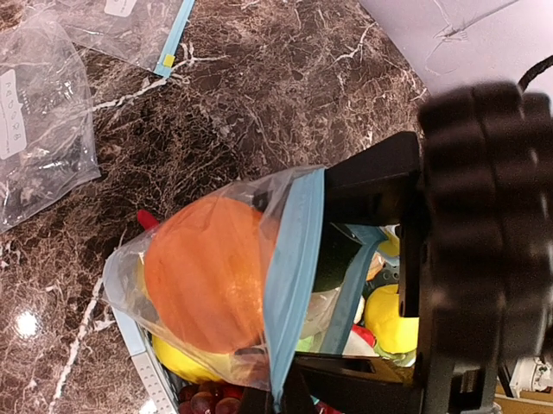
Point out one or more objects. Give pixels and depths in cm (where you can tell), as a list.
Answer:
- orange (208, 276): 10.9 cm
- light blue zipper (294, 260): 8.8 cm
- zip-top bag (191, 346)

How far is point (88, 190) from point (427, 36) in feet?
2.154

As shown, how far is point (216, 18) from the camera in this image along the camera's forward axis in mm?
307

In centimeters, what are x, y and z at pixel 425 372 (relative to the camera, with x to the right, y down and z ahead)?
(4.9, 5.1, 7.4)

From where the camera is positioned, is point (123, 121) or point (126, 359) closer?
point (126, 359)

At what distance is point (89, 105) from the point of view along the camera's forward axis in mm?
231

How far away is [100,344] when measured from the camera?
0.688ft

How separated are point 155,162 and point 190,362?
0.175 meters

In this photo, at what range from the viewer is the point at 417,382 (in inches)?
3.07

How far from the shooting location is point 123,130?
24.5cm

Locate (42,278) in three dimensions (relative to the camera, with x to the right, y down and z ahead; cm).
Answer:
(-19.1, 5.9, 19.5)

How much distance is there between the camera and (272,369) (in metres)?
0.073

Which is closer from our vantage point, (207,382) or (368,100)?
(207,382)

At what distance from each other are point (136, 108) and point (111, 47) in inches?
3.08

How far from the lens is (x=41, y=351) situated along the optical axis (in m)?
0.182

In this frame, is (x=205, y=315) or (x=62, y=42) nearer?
(x=205, y=315)

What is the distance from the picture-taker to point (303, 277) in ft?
0.286

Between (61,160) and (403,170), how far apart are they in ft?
0.843
